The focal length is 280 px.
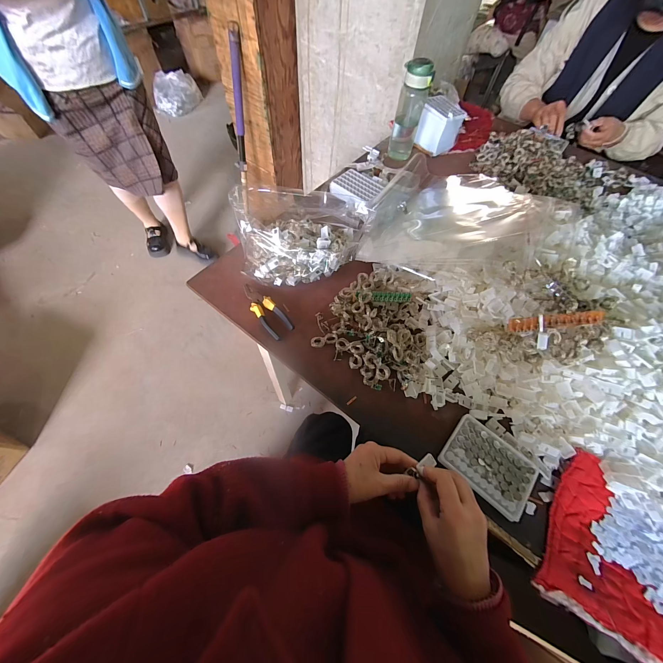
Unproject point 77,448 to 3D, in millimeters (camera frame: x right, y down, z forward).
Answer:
(-974, 449, 1069)

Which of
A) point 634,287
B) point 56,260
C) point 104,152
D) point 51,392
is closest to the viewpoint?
point 634,287

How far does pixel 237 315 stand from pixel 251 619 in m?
0.48

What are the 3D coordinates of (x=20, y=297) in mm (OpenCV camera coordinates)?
(-1563, -172, 1402)

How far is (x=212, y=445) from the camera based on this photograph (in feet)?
3.60

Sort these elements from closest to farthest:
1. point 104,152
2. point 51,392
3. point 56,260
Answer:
point 104,152, point 51,392, point 56,260

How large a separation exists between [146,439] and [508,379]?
1.27m

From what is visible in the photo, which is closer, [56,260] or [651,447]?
[651,447]

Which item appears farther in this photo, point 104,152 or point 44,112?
point 104,152

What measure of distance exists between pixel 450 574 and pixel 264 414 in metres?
0.98

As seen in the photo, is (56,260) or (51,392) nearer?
(51,392)

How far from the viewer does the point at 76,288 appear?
1458 mm

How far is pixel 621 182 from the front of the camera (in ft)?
2.84

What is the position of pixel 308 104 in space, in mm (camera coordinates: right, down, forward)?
(-93, -902, 1111)

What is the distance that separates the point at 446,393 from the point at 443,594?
10.94 inches

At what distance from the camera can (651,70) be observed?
85.6 centimetres

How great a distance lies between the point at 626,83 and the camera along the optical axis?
891 millimetres

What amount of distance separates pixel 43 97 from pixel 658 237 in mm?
1830

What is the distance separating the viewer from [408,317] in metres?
0.57

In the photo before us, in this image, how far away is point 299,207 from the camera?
0.58 meters

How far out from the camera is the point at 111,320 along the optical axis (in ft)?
4.52

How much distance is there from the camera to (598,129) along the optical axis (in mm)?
879

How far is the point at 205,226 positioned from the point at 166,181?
570mm
